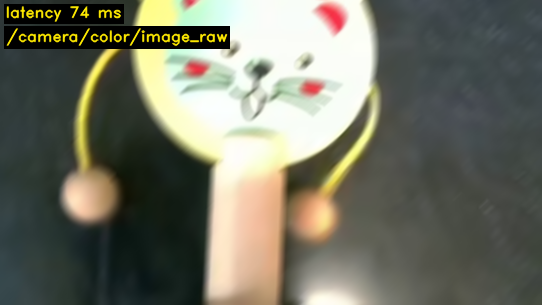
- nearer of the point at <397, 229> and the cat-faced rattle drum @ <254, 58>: the cat-faced rattle drum @ <254, 58>
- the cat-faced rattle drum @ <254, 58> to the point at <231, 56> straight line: 0.4 cm
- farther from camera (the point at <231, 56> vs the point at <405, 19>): the point at <405, 19>
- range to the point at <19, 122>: 10.0 cm
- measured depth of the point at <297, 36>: 8.7 cm
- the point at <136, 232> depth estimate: 10.4 cm
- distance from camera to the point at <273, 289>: 8.5 cm
